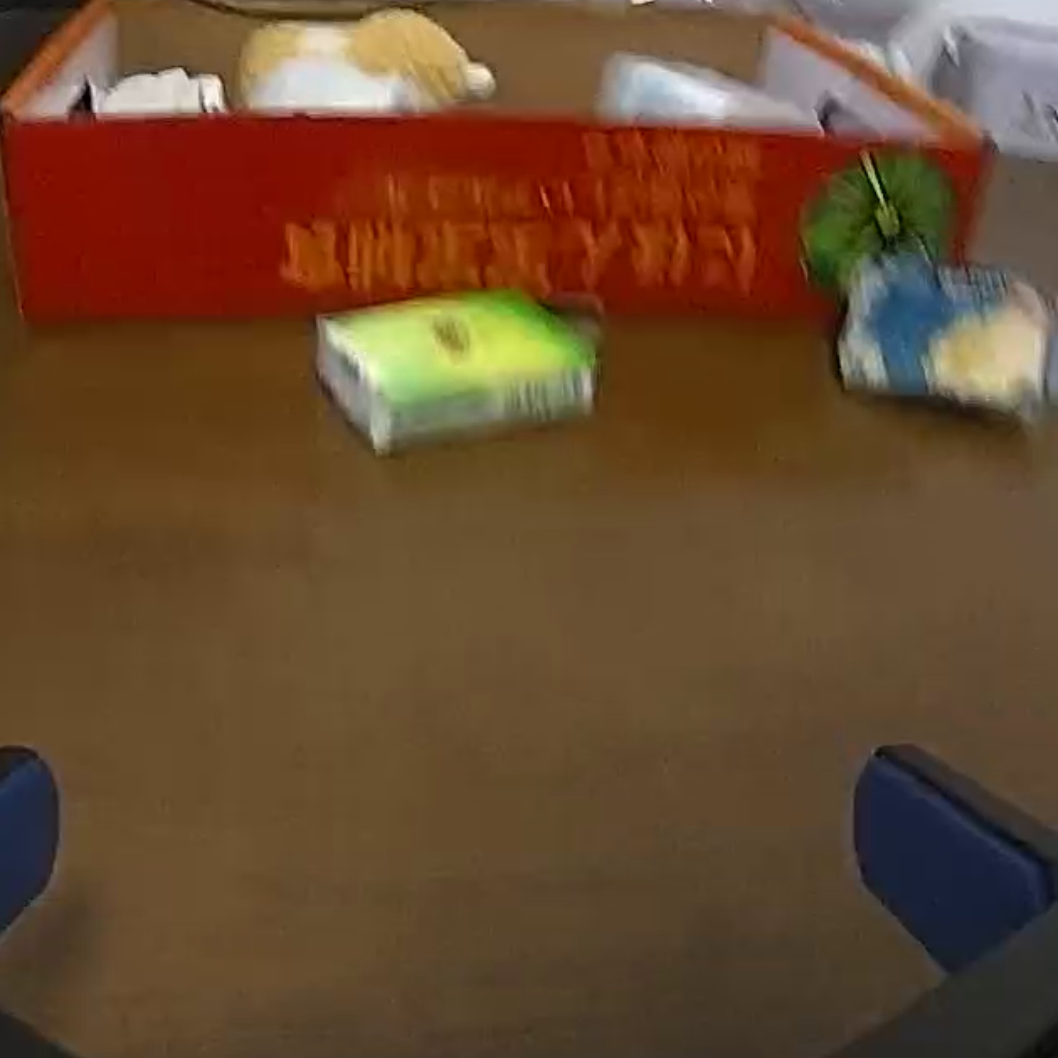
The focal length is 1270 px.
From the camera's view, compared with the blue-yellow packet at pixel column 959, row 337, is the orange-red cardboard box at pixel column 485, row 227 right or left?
Left.
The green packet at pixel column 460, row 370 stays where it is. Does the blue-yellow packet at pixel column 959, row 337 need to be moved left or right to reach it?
Left.
